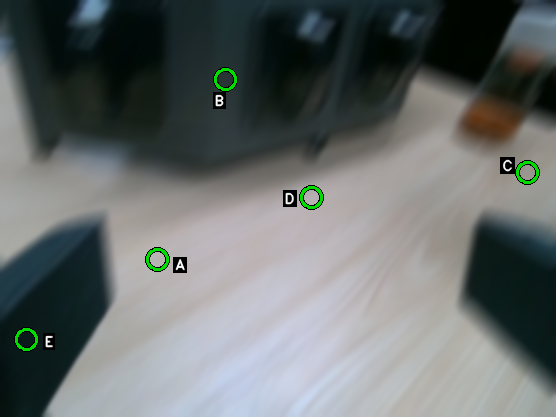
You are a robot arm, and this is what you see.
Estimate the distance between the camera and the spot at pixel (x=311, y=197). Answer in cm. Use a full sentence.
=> Looking through the camera, the spot at pixel (x=311, y=197) is about 28.8 centimeters away.
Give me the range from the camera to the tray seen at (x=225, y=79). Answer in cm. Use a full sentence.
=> The tray seen at (x=225, y=79) appears at a camera distance of 22.9 centimeters.
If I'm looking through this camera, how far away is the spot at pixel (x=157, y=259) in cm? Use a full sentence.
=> From where the picture was taken, the spot at pixel (x=157, y=259) is about 20.5 centimeters away.
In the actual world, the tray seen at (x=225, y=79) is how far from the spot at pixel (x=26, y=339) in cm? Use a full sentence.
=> The 3D distance between the tray seen at (x=225, y=79) and the spot at pixel (x=26, y=339) comes to 19.8 centimeters.
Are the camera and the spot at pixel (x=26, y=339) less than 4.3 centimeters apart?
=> no
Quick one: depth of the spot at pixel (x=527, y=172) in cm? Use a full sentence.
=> In camera coordinates, the spot at pixel (x=527, y=172) has a depth of 39.1 centimeters.
